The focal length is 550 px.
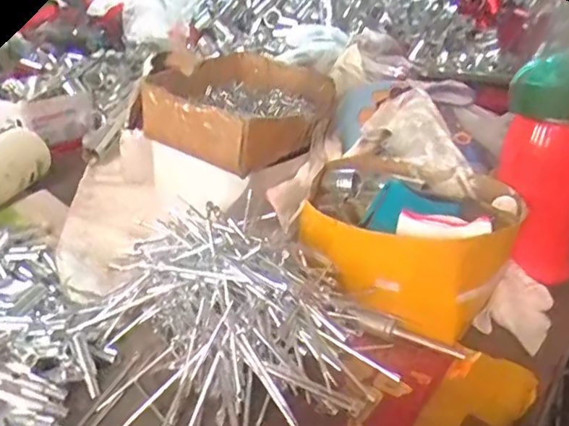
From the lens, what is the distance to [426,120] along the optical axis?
53.5cm

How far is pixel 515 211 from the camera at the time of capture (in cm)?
48.3

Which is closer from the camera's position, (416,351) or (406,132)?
(416,351)

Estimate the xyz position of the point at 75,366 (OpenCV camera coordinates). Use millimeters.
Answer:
(-152, 112, 400)

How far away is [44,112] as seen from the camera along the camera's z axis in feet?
2.461

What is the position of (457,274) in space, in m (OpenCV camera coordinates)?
(0.132, 0.047, 0.428)

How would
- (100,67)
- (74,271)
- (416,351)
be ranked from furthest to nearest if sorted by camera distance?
1. (100,67)
2. (74,271)
3. (416,351)

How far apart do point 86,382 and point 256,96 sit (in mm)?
400

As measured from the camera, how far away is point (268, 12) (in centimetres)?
95.1

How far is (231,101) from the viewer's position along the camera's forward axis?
0.667 m

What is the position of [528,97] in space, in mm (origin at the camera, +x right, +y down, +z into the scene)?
(233, -111, 538)

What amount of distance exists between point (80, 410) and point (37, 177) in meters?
0.374

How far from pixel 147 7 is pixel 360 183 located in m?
0.528

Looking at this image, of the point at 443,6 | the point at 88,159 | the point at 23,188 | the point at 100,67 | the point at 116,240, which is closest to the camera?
the point at 116,240

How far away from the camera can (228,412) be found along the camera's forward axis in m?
0.375

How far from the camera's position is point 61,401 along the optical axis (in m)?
0.381

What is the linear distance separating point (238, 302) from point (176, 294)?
0.051m

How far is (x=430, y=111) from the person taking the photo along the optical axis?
20.82 inches

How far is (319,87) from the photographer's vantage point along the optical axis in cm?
62.0

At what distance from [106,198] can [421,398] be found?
1.458 ft

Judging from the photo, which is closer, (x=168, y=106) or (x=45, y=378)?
(x=45, y=378)

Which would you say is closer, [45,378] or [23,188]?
[45,378]

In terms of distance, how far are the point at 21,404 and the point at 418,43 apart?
785 millimetres
